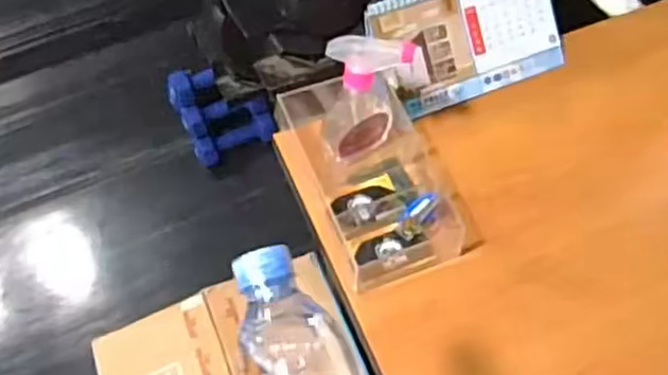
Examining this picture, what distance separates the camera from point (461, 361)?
763mm

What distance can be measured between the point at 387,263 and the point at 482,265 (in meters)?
0.104

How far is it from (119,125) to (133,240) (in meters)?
0.335

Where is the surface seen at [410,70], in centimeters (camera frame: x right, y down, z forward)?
(9.6, -14.6, 91.8)

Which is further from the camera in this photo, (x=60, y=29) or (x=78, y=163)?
(x=60, y=29)

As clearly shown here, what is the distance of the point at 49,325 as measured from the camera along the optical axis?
5.677 feet

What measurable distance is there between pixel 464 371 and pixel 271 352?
1.390 ft

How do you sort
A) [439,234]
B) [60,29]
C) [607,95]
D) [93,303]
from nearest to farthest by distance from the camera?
[439,234]
[607,95]
[93,303]
[60,29]

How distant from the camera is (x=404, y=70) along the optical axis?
36.12 inches

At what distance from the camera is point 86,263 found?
5.975ft

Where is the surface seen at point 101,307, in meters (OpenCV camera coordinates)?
(-0.562, 0.291, 1.768)

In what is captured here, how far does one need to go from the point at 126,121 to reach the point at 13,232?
16.17 inches

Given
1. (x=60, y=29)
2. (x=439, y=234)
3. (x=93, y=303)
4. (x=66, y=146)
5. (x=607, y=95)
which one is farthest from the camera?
(x=60, y=29)

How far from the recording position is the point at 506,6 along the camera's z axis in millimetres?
942

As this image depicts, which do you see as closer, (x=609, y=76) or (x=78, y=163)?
(x=609, y=76)

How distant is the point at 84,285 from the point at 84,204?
0.720 feet

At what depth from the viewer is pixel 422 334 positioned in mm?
767

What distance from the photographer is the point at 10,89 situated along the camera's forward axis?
2.017 meters

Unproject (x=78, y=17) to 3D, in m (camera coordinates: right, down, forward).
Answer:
(-0.881, -0.588, 2.544)

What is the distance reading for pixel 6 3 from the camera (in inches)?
98.34

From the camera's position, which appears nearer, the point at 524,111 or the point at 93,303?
the point at 524,111

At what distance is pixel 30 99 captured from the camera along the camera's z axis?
2013 mm

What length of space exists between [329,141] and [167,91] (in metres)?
1.149
